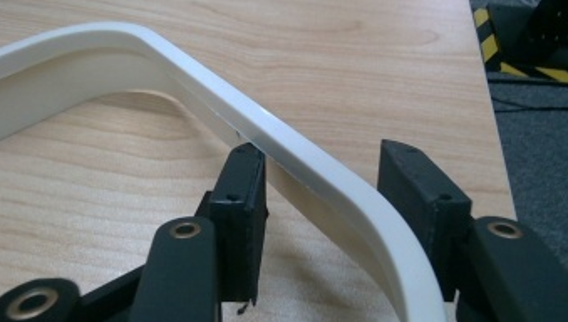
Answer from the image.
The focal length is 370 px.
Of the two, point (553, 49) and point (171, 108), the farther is point (553, 49).
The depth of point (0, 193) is 14 centimeters.
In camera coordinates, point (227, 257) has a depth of 7 centimeters.
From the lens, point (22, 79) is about 13 centimeters away.
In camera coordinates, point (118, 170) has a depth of 14 centimeters.
